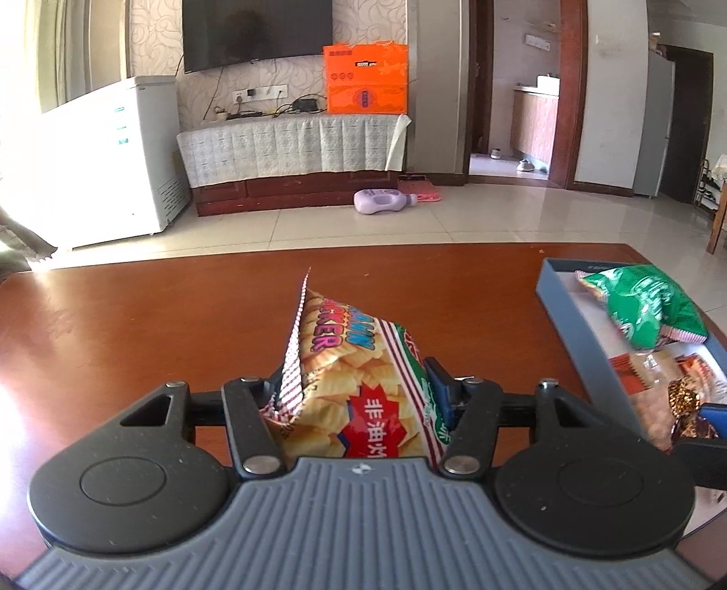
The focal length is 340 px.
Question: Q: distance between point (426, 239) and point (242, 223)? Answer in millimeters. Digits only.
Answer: 949

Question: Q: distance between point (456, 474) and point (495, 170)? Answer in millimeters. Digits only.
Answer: 3003

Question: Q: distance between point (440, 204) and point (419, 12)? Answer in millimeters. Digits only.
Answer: 1255

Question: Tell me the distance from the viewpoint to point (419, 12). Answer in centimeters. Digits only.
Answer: 154.5

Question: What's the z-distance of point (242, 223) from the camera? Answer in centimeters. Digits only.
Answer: 168.3

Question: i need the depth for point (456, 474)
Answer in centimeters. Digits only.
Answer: 6.0

